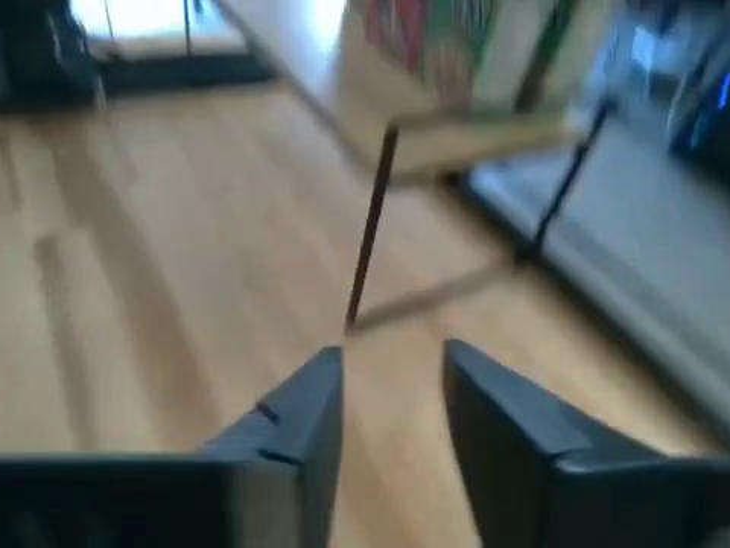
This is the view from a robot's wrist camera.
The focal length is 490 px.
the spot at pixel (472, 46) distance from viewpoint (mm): 323
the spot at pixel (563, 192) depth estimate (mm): 436
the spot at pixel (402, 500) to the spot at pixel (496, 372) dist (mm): 259
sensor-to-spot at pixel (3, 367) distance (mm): 323
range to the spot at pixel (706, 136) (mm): 2492
